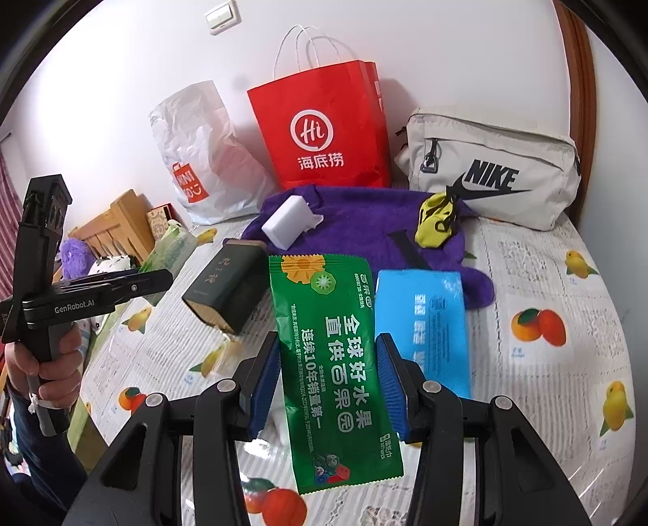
**Distance of the wooden rack seen at 118,227 from the lens (inches)?**
Roughly 32.4 inches.

**Is the white Miniso bag seen at 203,158 or is the grey Nike bag seen at 494,170 the farther one from the camera?**
It would be the white Miniso bag.

**Looking at this photo, what's the depth of the purple towel seen at 365,227 (inches)?**
Roughly 16.0 inches from the viewpoint.

**I want to know how far the blue tissue pack seen at 425,324 is from the camera. [inches]**
Around 7.7 inches.

**What depth would a depth sensor at the camera report for the white sponge block seen at 290,225 (inches)?**
Depth: 15.4 inches.

**Work out how far the yellow pouch seen at 435,221 is from the camera's viewpoint. [inches]**
12.0 inches or so.

**How far apart are the blue tissue pack seen at 425,324 and the white Miniso bag seen at 203,158 in real space, point to point (inches)?**
roughly 18.7 inches

**Not the pixel distance, the real one: how far is the white sponge block seen at 290,225 from the yellow pouch seen at 435,221 (inches)?**
I'd say 8.8 inches.

